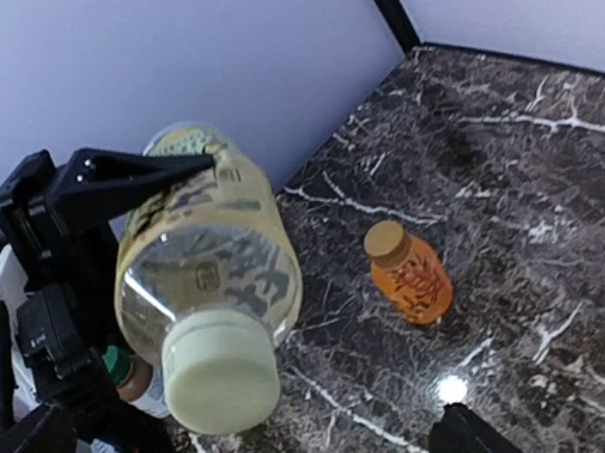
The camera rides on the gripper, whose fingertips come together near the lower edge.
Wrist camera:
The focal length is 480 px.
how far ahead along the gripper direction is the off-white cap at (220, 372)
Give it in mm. 21 mm
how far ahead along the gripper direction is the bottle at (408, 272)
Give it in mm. 276 mm
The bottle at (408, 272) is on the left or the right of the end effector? right
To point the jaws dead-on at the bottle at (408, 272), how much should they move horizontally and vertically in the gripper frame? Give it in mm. right by 137 mm and down by 155 mm
